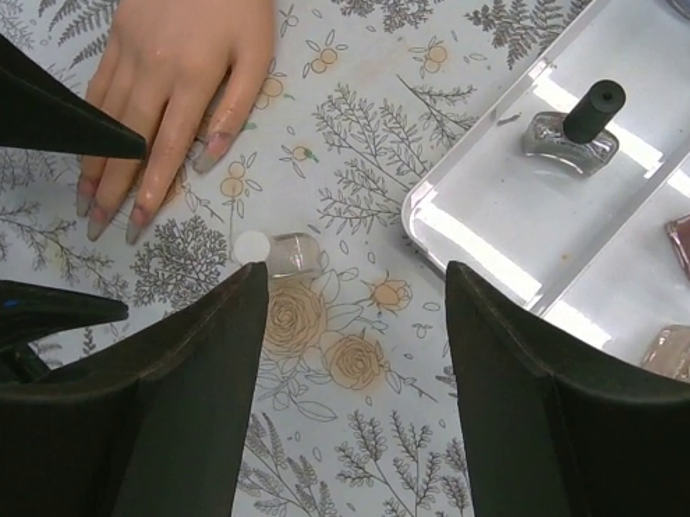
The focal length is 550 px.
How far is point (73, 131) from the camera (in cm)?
24.1
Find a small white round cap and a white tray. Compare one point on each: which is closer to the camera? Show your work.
Small white round cap: pixel (253, 247), depth ≈ 22.2 cm
White tray: pixel (575, 247), depth ≈ 27.3 cm
Compare the depths: 22.2 < 27.3
Answer: small white round cap
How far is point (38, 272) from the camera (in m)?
0.306
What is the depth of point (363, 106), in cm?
30.2
